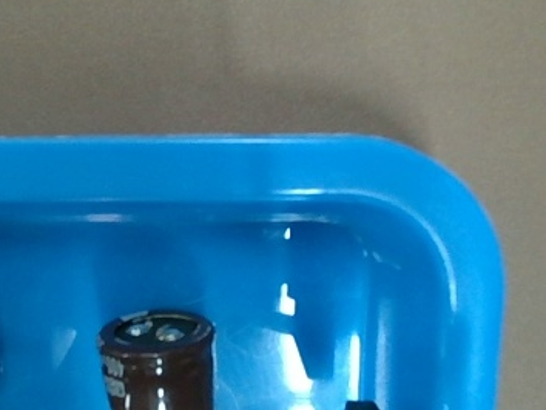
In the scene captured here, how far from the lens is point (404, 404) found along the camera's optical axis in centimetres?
15.8

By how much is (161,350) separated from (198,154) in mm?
47

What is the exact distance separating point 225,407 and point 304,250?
5.2 centimetres

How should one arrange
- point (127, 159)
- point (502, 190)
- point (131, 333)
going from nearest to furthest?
point (127, 159) < point (131, 333) < point (502, 190)

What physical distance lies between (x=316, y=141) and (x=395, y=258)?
0.134ft

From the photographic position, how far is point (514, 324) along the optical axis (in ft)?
0.583

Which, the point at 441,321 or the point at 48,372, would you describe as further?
the point at 48,372

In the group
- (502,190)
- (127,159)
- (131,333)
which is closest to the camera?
(127,159)

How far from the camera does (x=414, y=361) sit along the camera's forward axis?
15.3 centimetres

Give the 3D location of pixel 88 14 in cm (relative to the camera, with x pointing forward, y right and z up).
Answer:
(15.2, -4.8, 5.0)

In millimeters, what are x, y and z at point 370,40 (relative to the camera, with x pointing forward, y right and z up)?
(160, 25, 43)

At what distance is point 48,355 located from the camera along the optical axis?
0.538 feet

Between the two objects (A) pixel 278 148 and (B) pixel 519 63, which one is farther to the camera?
(B) pixel 519 63

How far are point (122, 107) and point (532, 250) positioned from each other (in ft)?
0.393

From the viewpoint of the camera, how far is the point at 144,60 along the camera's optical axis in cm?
15.5

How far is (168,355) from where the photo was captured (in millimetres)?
137

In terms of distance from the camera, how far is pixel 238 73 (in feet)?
0.519

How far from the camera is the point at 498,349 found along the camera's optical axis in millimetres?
142

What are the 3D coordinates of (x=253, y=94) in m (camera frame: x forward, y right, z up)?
(0.159, -0.005, 0.029)

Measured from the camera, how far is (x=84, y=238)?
159 mm

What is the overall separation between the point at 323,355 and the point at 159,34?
99mm

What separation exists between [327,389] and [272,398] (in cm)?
1.6
